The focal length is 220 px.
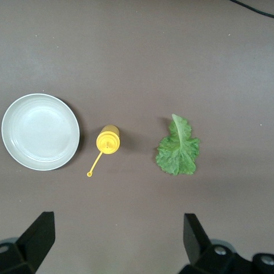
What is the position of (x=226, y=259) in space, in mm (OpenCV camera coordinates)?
(40, 55, 98)

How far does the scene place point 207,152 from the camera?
60.4 cm

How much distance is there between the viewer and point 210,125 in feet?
1.945

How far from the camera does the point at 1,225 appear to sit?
62.1 centimetres

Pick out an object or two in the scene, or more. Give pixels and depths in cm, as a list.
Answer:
- lettuce (178,148): 57.6 cm

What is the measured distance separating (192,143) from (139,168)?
0.513 ft

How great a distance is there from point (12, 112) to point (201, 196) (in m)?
0.553

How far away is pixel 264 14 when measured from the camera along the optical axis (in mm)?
551

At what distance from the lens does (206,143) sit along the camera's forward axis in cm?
60.0

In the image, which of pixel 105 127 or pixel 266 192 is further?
pixel 266 192

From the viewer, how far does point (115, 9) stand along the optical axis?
0.539 m

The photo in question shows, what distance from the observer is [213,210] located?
24.84 inches

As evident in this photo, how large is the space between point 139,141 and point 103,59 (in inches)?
9.06

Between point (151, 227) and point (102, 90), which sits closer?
point (102, 90)

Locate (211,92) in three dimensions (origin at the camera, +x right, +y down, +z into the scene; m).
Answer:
(0.195, -0.116, 0.579)

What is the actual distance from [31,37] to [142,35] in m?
0.278

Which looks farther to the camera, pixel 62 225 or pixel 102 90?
pixel 62 225

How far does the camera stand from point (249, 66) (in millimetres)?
570
